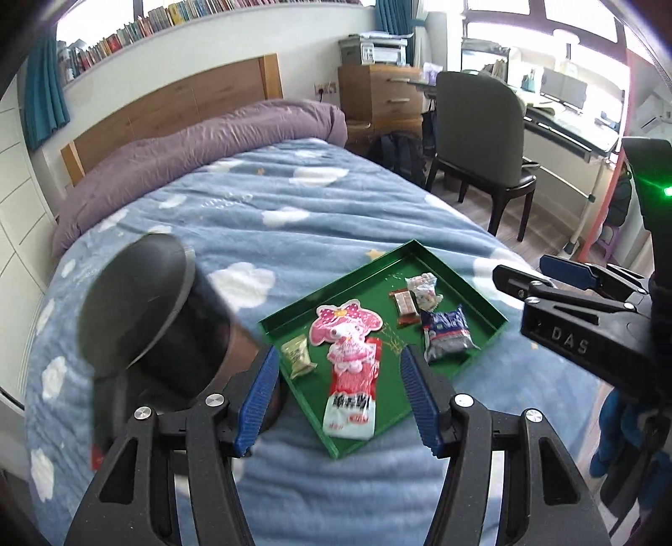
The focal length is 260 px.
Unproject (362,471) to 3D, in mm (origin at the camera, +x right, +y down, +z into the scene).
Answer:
(28, 210, 233)

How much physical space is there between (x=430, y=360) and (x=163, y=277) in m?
0.305

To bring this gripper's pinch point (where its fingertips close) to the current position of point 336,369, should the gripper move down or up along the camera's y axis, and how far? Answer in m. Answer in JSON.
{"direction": "down", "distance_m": 0.075}

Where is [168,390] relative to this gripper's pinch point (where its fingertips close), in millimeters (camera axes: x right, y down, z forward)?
(-117, 39, 10)

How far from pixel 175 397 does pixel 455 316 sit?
0.322 m

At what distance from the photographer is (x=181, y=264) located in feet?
0.501

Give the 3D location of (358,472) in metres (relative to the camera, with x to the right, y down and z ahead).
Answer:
(0.023, 0.210, 0.233)

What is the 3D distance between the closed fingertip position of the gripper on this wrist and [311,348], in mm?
234

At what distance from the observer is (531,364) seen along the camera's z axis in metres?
0.282

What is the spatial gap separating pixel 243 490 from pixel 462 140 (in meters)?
1.188

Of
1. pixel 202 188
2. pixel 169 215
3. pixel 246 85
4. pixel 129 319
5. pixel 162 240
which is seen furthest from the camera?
pixel 246 85

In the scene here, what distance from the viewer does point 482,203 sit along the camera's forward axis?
1.468 meters

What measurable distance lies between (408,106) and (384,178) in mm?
1243

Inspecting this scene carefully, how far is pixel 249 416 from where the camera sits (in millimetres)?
77

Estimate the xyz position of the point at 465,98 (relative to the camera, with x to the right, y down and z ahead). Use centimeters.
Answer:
(46.9, -68.1, 68.2)

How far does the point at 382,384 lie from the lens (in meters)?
0.309

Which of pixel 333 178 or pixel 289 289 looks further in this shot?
pixel 333 178

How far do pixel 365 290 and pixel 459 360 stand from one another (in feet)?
0.598

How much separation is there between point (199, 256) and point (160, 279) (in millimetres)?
405

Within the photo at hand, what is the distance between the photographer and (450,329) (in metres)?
0.304

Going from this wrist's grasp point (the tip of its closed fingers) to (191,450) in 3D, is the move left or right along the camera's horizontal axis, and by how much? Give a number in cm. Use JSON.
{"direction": "left", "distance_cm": 4.1}

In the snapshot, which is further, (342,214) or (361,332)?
(342,214)

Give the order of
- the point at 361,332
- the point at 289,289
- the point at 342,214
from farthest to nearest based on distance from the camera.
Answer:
the point at 342,214
the point at 289,289
the point at 361,332

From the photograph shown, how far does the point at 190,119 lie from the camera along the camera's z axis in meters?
1.145

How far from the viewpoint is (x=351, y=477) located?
0.229 metres

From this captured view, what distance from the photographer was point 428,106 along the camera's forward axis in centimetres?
151.7
